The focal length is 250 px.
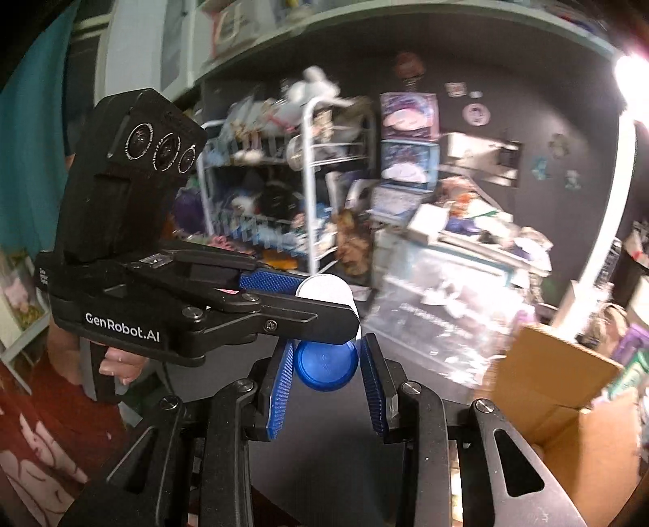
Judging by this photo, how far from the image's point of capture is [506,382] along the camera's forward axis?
17.6 centimetres

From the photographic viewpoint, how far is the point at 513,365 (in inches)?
6.56

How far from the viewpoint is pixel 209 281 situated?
5.34 inches

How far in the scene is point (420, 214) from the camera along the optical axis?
1.214 ft

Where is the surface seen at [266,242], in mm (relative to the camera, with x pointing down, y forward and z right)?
(-73, 520, -122)

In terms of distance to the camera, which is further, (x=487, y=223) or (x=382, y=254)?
(x=382, y=254)

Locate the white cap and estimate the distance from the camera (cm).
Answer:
(325, 289), 13.1 cm

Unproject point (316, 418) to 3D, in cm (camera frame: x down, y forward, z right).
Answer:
(17.8, 27.5, -0.9)

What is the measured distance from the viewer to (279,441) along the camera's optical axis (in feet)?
0.812

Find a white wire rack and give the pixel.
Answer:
(284, 195)

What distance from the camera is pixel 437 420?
6.0 centimetres

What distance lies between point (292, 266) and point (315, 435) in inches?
15.23

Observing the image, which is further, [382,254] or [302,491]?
[382,254]

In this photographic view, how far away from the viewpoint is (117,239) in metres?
0.080

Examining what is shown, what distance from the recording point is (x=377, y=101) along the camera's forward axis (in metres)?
0.470

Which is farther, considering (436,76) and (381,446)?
(436,76)

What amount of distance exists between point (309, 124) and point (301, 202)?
0.521ft

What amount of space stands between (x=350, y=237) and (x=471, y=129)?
35.7cm

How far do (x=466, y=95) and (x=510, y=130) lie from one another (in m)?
0.116
